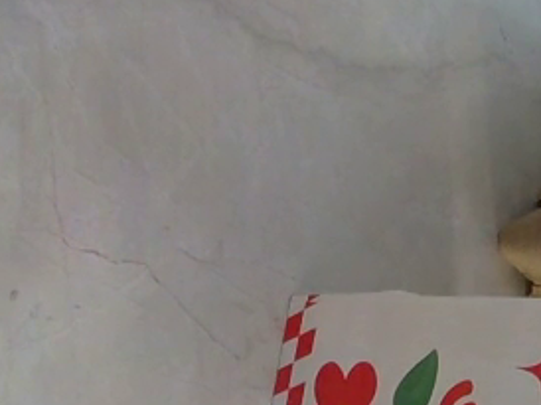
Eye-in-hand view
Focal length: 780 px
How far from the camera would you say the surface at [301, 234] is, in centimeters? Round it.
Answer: 36 cm.
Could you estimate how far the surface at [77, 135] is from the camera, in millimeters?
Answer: 295 mm.
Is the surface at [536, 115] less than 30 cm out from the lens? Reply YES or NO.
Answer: NO.
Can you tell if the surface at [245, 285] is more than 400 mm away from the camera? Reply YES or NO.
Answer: NO.
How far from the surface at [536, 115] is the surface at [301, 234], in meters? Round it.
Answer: 0.18 m.
